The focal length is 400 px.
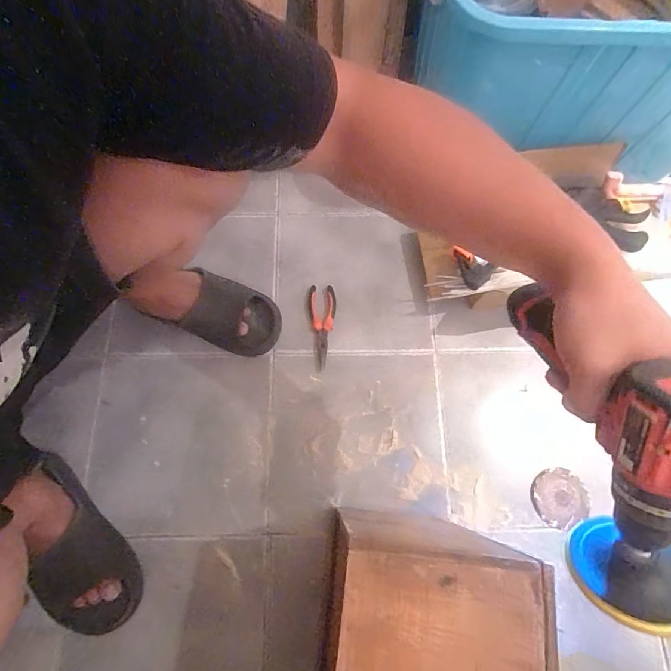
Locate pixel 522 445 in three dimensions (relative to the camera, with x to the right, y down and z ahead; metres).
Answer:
(0.326, 0.191, 0.705)

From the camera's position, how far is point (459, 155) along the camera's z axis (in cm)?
29.3

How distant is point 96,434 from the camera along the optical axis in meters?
0.698

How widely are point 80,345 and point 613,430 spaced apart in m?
0.798

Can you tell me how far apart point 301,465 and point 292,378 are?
152 mm

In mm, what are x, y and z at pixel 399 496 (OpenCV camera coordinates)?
(107, 267, 671)

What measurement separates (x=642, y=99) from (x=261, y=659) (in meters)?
1.006

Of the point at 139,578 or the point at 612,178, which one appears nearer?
the point at 139,578

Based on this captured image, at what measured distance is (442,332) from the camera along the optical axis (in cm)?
76.0

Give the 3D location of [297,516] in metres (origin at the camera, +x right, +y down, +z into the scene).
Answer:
(-0.062, 0.293, 0.656)

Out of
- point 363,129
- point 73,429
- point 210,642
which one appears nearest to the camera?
point 363,129

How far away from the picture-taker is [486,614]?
1.058 feet

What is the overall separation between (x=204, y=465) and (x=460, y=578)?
0.479 meters

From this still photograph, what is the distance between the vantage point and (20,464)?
17.50 inches

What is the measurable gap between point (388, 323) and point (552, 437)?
0.349m

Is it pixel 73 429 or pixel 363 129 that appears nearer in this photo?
pixel 363 129

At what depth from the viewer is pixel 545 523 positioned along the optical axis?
2.146 feet

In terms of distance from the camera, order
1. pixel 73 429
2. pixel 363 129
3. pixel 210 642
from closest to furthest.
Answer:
pixel 363 129
pixel 210 642
pixel 73 429

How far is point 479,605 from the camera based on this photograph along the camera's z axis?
326 mm

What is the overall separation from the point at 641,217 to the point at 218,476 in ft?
2.721

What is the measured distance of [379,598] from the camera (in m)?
0.329

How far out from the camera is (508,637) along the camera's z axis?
1.037 ft

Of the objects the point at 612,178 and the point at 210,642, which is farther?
the point at 612,178
